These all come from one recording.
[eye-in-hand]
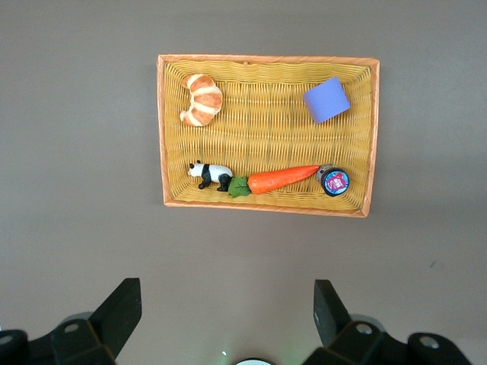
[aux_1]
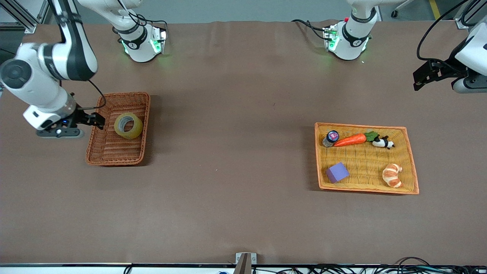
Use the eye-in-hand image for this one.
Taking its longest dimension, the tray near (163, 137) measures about 40 centimeters.
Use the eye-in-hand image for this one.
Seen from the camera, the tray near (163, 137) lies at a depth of 57 centimeters.
